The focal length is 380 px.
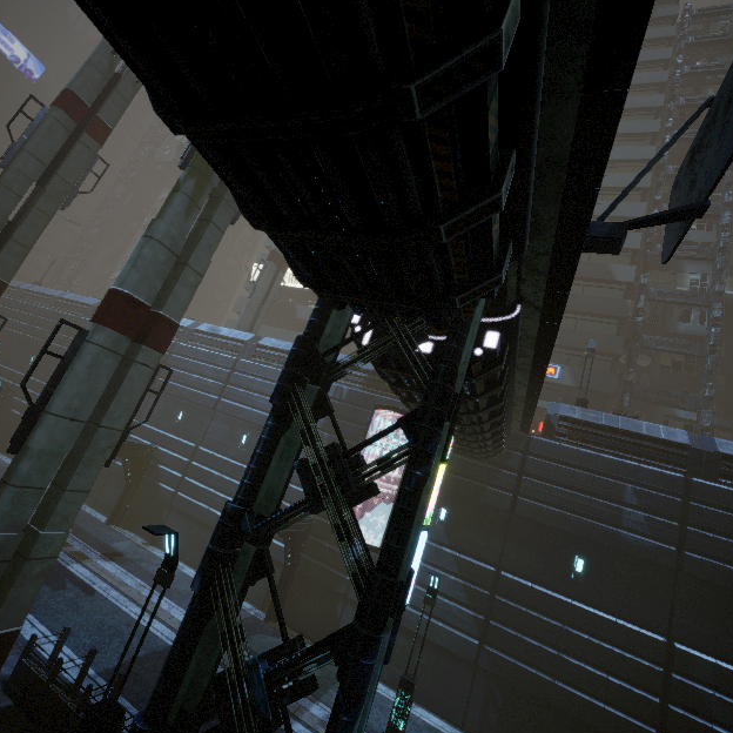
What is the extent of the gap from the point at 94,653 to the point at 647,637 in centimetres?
1797

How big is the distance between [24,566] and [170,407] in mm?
16538

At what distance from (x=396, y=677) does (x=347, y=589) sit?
3856 millimetres

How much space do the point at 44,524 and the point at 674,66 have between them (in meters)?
54.8

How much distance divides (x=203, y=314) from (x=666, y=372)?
188 ft

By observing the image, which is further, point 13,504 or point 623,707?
point 623,707

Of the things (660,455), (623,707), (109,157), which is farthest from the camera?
(109,157)

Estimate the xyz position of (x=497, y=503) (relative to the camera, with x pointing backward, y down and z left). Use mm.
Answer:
(-16852, 6118, -5864)

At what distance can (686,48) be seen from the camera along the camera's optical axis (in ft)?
124

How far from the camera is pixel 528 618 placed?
1504 centimetres

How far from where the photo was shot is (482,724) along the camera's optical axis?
14501 millimetres

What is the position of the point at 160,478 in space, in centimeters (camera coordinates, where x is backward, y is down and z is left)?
(-2326, 690, 1271)

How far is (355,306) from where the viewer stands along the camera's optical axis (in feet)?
19.1

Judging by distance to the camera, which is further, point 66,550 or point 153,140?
point 153,140

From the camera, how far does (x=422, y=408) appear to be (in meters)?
5.55

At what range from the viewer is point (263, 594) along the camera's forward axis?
744 inches

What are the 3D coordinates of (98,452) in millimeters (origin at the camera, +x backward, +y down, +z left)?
(-10713, 2446, 7620)

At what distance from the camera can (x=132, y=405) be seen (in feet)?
37.2

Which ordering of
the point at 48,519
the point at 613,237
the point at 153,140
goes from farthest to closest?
the point at 153,140
the point at 48,519
the point at 613,237

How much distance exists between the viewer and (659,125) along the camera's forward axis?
31876mm

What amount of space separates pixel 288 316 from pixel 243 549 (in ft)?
115

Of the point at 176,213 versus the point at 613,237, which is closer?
the point at 613,237

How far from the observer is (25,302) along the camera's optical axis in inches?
1407
